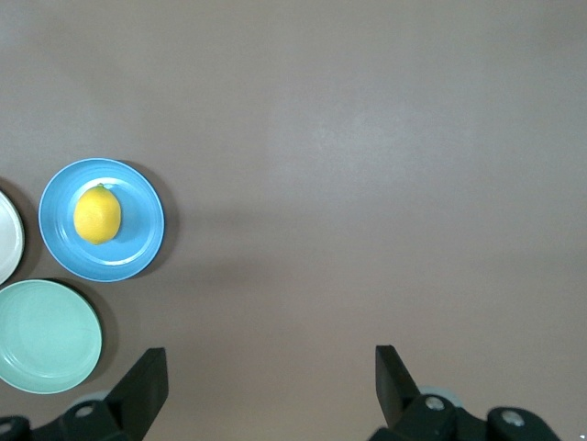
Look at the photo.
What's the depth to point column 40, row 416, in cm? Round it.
~62 centimeters.
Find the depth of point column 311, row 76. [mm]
~553 millimeters.
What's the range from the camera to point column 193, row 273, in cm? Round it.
~59 centimeters.
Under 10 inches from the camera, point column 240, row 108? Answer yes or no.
No.
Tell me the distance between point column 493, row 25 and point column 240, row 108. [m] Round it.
~0.41 meters.
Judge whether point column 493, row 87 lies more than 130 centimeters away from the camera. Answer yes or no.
No.
